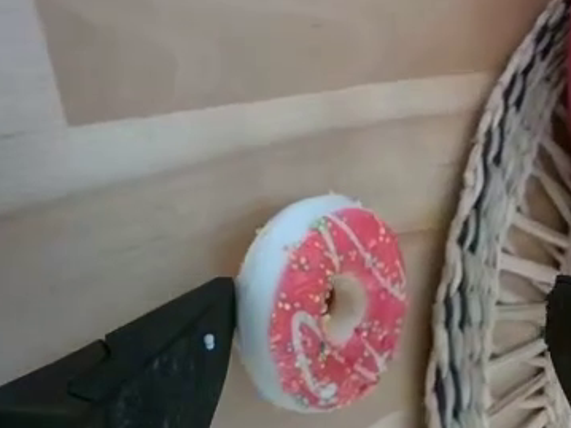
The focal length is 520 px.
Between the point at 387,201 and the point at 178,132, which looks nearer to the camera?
the point at 178,132

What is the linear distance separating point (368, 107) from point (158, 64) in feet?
0.19

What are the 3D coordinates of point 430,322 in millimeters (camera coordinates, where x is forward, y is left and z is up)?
(157, -45, -34)

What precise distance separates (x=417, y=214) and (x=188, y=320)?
9.3 cm

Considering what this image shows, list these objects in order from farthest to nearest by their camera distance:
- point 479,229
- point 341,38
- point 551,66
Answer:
point 551,66, point 479,229, point 341,38

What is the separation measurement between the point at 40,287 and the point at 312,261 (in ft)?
0.17

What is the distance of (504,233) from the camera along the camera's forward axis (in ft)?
0.56

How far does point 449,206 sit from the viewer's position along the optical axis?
0.16 m

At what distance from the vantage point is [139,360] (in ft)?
0.22

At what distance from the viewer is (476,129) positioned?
0.17m

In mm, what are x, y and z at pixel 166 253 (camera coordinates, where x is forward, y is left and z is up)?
(113, 25, -9)

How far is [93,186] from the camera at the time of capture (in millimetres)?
105

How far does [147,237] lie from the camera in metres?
0.11

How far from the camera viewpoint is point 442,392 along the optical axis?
0.15 m

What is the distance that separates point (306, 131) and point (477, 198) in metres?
0.07

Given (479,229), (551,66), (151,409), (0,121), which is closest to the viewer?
(151,409)

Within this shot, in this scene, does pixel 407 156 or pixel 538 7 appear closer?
pixel 407 156

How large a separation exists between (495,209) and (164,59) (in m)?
0.11

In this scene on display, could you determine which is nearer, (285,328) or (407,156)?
(285,328)

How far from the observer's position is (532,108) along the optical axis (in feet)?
0.58

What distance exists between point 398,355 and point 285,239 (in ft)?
0.22

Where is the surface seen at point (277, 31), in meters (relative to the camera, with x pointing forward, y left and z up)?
(0.126, 0.002, 0.045)

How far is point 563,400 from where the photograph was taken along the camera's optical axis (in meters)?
0.08
